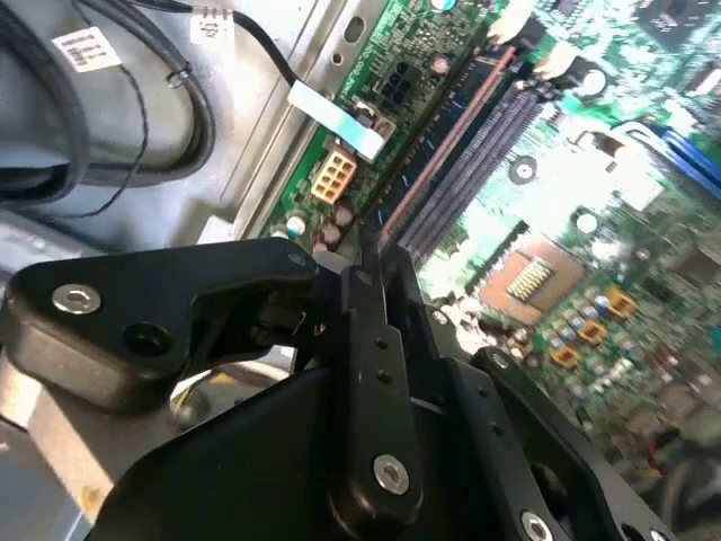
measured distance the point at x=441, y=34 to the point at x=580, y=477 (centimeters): 14.1
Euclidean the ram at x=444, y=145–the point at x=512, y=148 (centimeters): 5.0
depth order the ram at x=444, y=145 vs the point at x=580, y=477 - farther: ram at x=444, y=145
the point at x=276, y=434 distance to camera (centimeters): 6.9
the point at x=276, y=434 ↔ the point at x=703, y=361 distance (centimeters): 25.4
